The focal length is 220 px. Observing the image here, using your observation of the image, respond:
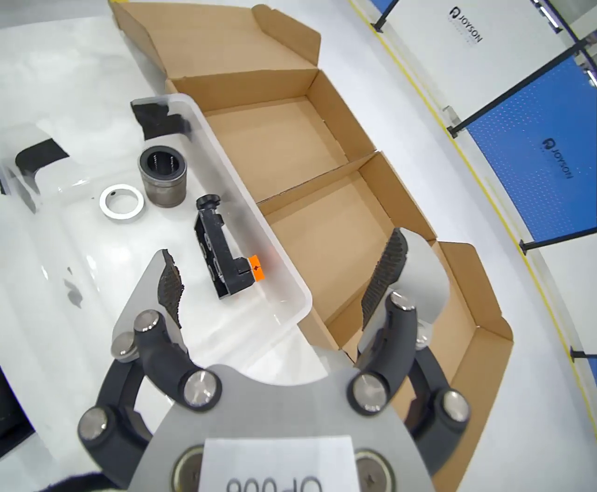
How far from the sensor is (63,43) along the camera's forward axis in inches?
12.53

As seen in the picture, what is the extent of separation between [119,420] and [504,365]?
0.57 metres

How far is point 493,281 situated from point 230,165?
2.29 meters

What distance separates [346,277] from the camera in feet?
1.29

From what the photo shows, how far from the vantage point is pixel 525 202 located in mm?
2055

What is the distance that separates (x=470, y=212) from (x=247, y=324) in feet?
7.50

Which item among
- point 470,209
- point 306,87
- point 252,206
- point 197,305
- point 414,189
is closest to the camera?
point 252,206

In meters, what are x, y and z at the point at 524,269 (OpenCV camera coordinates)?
(2.296, 0.321, 2.027)

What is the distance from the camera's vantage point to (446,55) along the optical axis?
6.591ft

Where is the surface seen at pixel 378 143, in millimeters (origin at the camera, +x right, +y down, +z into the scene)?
(652, -685, 1625)

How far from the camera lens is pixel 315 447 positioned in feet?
0.16

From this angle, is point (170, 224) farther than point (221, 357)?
Yes

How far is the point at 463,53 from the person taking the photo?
190.8 cm

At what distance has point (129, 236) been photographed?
28.1 centimetres

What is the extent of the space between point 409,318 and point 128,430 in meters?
0.09

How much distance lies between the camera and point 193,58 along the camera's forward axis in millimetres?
350

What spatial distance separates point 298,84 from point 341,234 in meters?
0.33

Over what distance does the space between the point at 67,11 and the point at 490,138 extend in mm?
2974

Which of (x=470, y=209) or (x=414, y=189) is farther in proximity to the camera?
(x=470, y=209)

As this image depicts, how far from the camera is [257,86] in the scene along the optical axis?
40.8 centimetres

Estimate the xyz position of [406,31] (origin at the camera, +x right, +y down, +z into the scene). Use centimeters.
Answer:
(120.4, -209.5, 214.7)

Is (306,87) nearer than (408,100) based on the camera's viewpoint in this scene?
Yes

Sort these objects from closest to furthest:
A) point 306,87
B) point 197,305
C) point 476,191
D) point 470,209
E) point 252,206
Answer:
point 252,206 → point 197,305 → point 306,87 → point 470,209 → point 476,191
